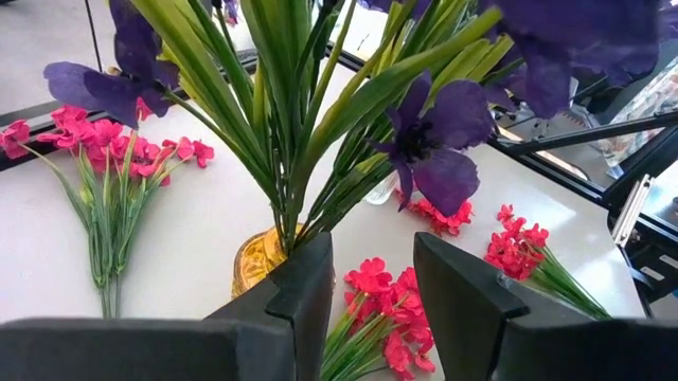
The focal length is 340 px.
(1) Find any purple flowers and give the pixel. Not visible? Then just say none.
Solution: [429, 149]
